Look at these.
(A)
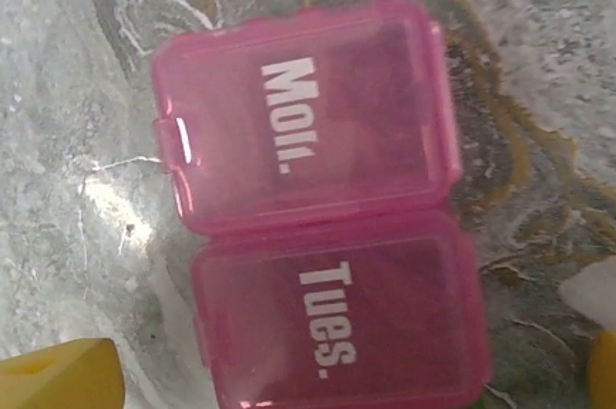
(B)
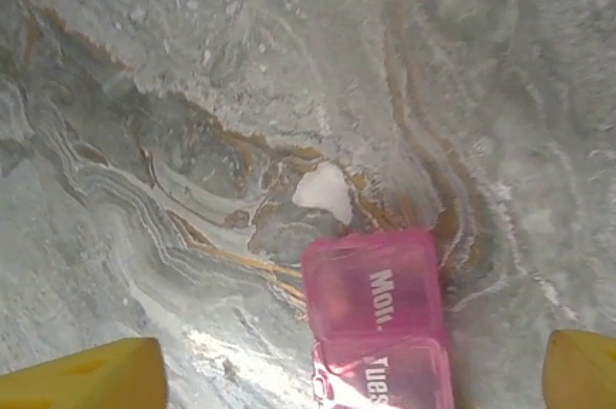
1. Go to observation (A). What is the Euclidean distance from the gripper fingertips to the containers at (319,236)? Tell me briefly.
The gap from the gripper tips to the containers at (319,236) is around 3.0 centimeters.
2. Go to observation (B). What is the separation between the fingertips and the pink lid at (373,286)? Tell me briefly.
The pink lid at (373,286) lies roughly 6.7 centimeters from the fingertips.
